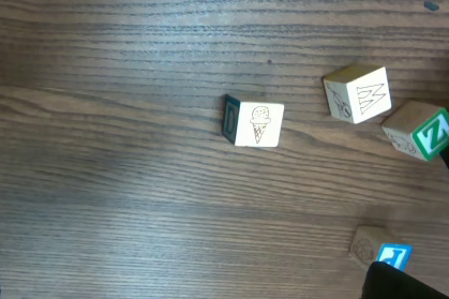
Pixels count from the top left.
Distance from the fingertips to the ice-cream drawing near (257,124): 150 mm.
